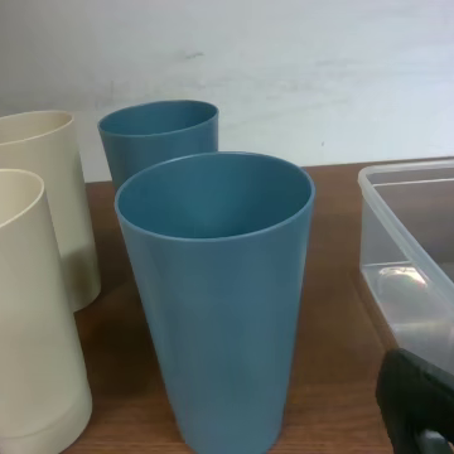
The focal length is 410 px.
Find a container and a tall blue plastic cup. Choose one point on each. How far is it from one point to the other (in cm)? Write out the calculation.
Container: pixel (447, 208), depth ≈ 35.5 cm
Tall blue plastic cup: pixel (215, 207), depth ≈ 24.1 cm
Gap across the image ≈ 21.1 cm
Depth gap = 35.5 - 24.1 = 11.4 cm
Total distance = sqrt(gap across the image^2 + depth gap^2) = sqrt(21.1^2 + 11.4^2) = 24.0 cm
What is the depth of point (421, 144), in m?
0.59
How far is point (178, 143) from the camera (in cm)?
28.5
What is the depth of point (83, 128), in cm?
60.6
